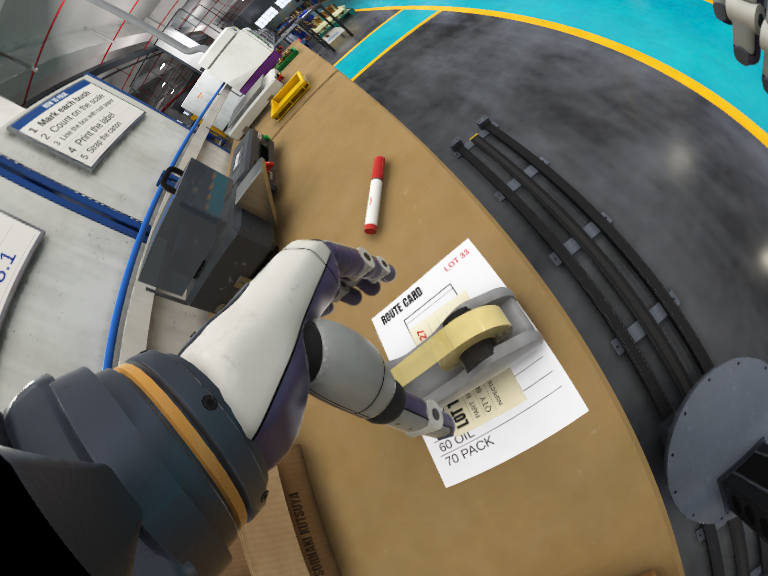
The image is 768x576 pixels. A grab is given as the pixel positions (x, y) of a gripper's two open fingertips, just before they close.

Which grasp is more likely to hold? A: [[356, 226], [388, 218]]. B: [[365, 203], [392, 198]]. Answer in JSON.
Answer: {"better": "B", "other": "off_balance"}

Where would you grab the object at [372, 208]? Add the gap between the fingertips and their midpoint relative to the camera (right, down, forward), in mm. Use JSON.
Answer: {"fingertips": [[364, 197], [394, 190]], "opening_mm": 57, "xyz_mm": [-7, -138, 421]}

